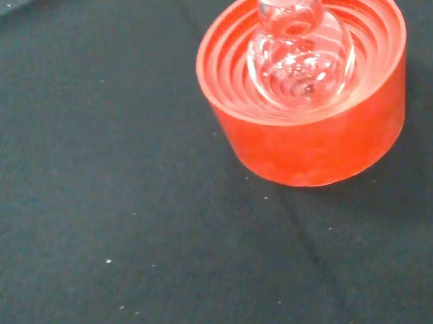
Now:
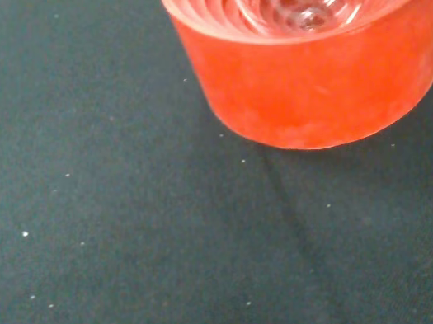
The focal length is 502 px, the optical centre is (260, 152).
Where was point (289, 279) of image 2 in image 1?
[306, 284]
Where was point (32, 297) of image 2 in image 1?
[121, 307]
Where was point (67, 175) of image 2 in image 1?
[133, 214]
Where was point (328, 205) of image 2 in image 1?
[330, 228]
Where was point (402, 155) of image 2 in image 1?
[380, 188]
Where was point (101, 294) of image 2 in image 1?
[172, 302]
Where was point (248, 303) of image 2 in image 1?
[279, 302]
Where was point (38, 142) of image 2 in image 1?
[106, 188]
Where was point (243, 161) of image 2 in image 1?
[265, 197]
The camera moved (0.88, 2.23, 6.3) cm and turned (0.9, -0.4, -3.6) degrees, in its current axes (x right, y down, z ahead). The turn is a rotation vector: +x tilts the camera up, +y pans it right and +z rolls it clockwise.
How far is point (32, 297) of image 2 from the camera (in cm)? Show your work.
Match in image 1: (121, 307)
Lens distortion: small
Without the rotation = (121, 307) rotated by (-0.9, 0.4, 3.6) degrees = (114, 306)
Parallax in x = 114 - 32 = 82 px
Pixels from centre = 114 - 260 = -146 px
Depth = (focal length * move right - pixels from centre * move ahead) / parallax = (502 * 0.88 - (-146) * 6.3) / 82 = (441.76 - (-919.8)) / 82 = 1361.56 / 82 = 16.6 cm
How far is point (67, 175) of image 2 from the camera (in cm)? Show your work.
Match in image 1: (133, 214)
Lens distortion: small
Without the rotation = (133, 214) rotated by (-0.9, 0.4, 3.6) degrees = (133, 214)
Parallax in x = 133 - 67 = 66 px
Pixels from centre = 133 - 260 = -127 px
Depth = (focal length * move right - pixels from centre * move ahead) / parallax = (502 * 0.88 - (-127) * 6.3) / 66 = (441.76 - (-800.1)) / 66 = 1241.86 / 66 = 18.8 cm
